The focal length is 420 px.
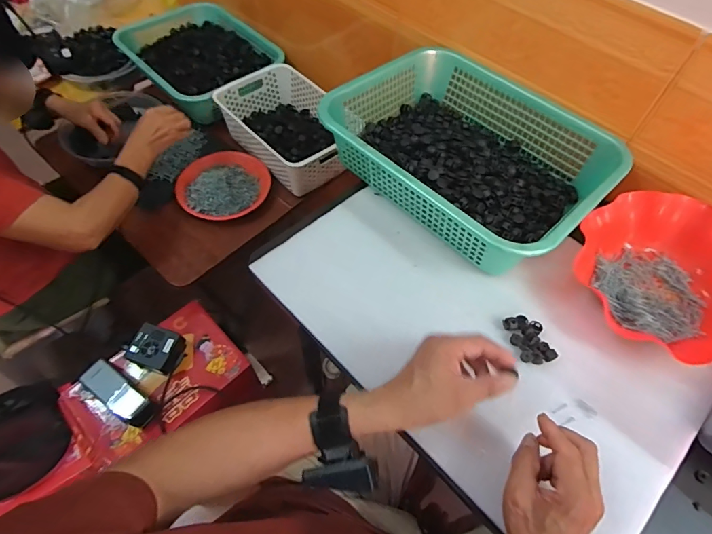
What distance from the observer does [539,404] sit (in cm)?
49.5

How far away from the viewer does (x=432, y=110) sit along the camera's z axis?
2.475 feet

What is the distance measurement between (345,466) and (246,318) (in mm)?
957

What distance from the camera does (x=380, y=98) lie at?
0.703 meters

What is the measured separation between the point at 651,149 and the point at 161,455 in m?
0.724

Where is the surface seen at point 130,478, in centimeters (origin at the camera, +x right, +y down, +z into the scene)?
(-19.5, 18.3, 37.0)

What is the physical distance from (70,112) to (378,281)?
2.535 ft

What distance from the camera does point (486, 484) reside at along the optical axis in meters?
0.433

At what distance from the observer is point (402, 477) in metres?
0.619

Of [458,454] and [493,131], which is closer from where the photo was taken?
[458,454]

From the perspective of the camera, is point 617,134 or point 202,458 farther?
point 617,134

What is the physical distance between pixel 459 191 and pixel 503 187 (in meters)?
0.071

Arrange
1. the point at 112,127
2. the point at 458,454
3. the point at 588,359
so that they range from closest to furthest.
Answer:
the point at 458,454 < the point at 588,359 < the point at 112,127

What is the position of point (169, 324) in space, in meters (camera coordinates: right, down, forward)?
(-0.377, 0.117, 0.864)

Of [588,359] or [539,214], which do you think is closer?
[588,359]

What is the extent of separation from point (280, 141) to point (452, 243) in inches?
21.11

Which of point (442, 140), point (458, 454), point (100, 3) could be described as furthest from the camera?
point (100, 3)

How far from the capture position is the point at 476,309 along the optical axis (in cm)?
55.5

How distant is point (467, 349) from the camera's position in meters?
0.412

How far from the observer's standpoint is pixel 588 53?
592mm

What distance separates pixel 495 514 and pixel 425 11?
2.512 feet

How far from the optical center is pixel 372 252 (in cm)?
60.7

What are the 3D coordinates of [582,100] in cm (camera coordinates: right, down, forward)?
(32.8, -24.0, 60.7)
